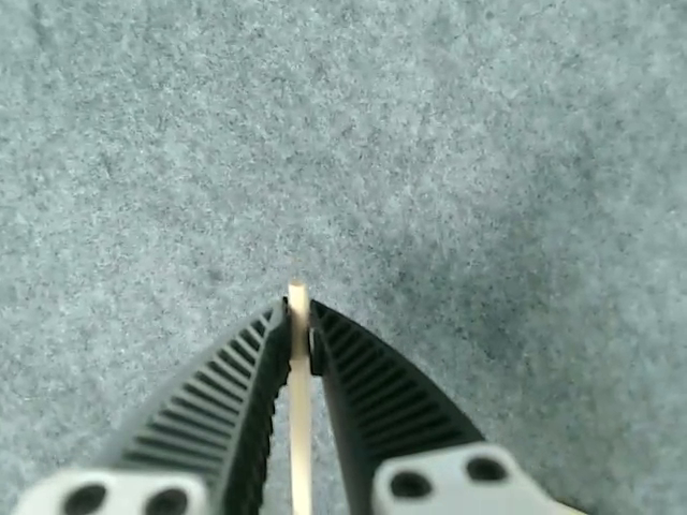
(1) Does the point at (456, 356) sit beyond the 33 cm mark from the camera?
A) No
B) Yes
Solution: A
